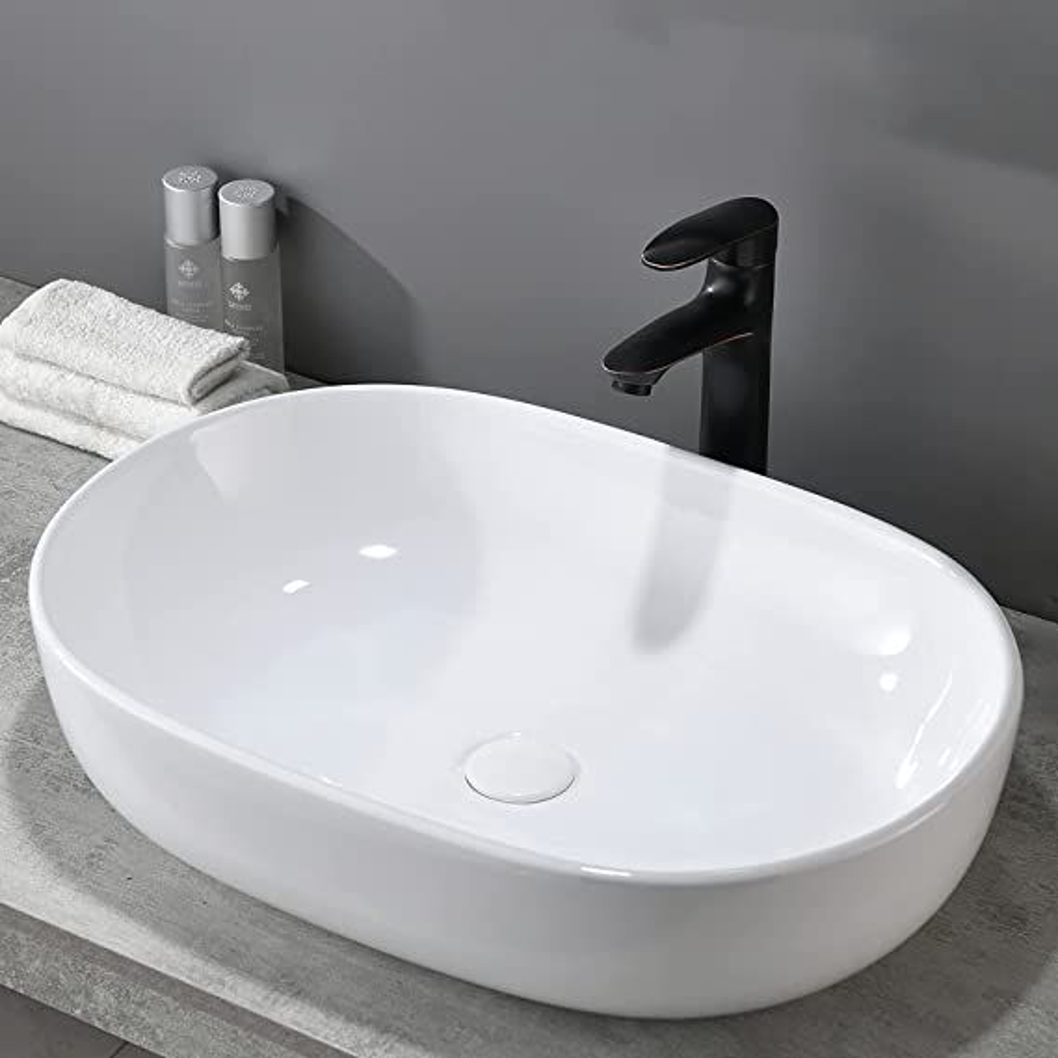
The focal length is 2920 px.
the gray toiletry bottle @ [251, 270] depth from viewpoint: 2.16 meters
the white drain cover/the silver bottle cap @ [190, 205] closer to camera: The white drain cover
distance the sink rim @ [499, 845] to the white oval vessel sink @ [529, 692]: 0.31 meters
measured distance the white drain cover @ [519, 770] to the black faucet @ [714, 326]: 0.31 meters
farther from viewpoint the black faucet vs the sink rim: The black faucet
distance from camera to the white oval vessel sink: 1.89 meters
